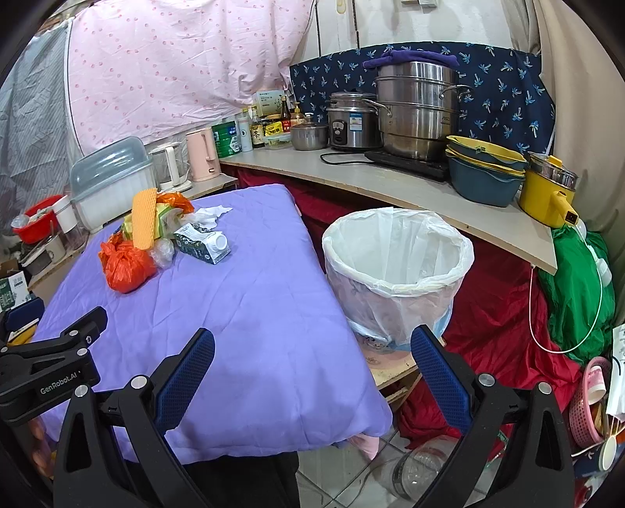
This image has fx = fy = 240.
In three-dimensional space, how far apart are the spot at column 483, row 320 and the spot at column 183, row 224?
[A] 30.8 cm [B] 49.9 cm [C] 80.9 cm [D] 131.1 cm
C

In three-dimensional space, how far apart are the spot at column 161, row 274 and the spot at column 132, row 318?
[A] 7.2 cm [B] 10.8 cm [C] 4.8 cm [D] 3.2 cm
B

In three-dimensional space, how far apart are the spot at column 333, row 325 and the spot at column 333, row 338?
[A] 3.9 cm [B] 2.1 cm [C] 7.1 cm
B

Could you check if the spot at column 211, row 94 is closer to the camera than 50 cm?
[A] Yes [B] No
B

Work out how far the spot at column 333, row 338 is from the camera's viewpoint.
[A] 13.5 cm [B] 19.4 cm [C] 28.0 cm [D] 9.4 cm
C

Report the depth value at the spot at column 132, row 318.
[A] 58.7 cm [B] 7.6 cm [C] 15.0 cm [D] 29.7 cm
D

